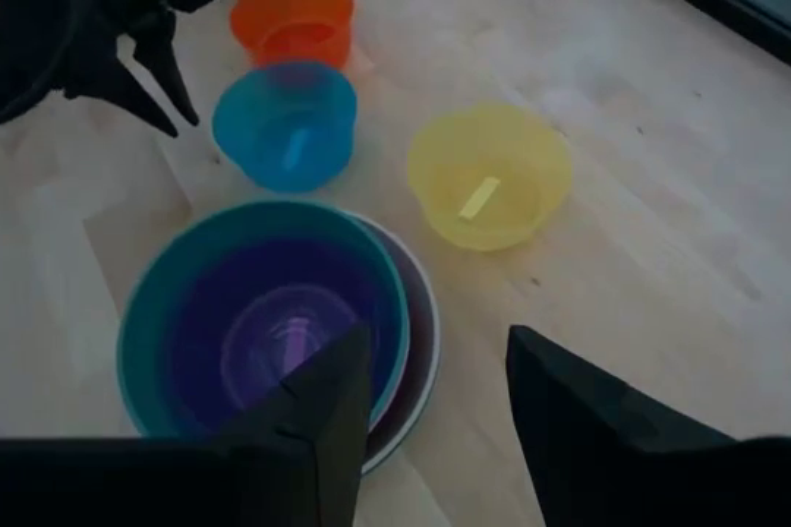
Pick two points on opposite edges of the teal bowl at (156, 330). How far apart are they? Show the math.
Physical size ≈ 15.0 cm
Edges: (123, 323), (408, 310)
Apparent size = √((408 - 123)² + (323 - 310)²) = 285 px
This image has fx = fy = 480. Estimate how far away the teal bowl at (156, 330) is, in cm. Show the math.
Distance from the camera = focal length · physical size / apparent size = 480 · 15.0 / 285 = 25.3 cm
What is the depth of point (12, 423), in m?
0.334
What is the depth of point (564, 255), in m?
0.359
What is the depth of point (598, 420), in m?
0.065
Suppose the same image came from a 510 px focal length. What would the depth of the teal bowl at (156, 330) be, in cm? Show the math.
Distance from the camera = focal length · physical size / apparent size = 510 · 15.0 / 285 = 26.8 cm
